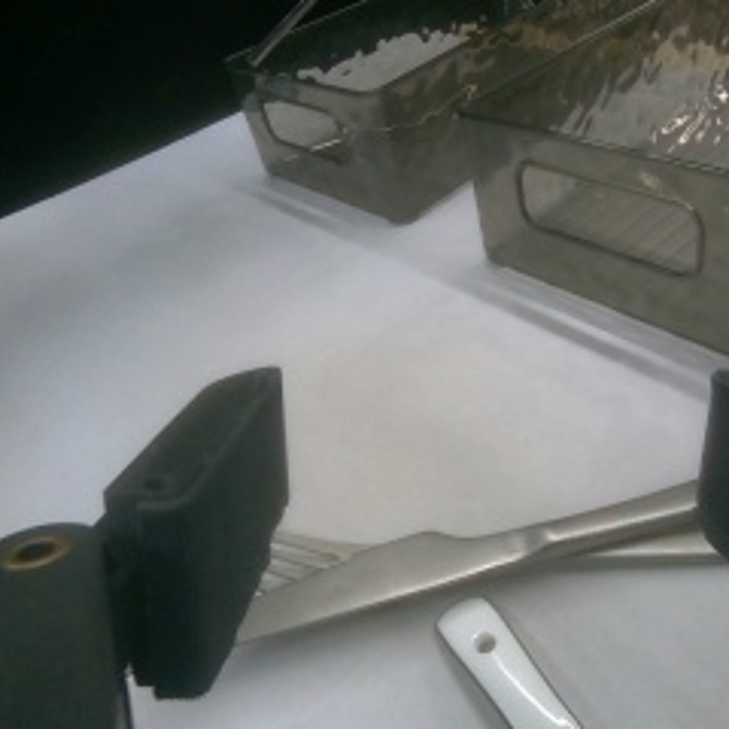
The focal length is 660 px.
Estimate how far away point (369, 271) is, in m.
0.35
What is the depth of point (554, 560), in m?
0.20
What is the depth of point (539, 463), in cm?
23.3
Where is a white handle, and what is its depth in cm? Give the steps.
Position in the image: (475, 633)
Edges: (486, 689), (527, 658)
Apparent size = √((527 - 486)² + (689 - 658)²) = 51 px
Actual size ≈ 1.3 cm
Depth = focal length × actual size / apparent size = 660 × 1.3 / 51 = 16.8 cm
